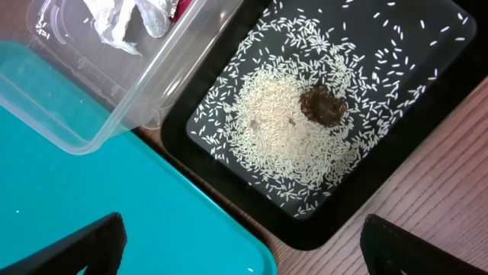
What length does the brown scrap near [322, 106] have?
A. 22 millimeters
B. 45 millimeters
B.
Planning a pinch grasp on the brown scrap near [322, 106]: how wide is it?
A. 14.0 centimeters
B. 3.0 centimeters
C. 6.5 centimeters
B.
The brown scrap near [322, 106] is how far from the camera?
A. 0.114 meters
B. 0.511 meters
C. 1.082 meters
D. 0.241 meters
D.
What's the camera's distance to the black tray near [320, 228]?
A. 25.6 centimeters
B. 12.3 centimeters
A.
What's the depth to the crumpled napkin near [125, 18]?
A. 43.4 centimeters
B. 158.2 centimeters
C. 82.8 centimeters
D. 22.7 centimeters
D.
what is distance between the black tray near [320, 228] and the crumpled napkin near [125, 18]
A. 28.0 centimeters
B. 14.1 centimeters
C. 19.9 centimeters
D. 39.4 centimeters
A.
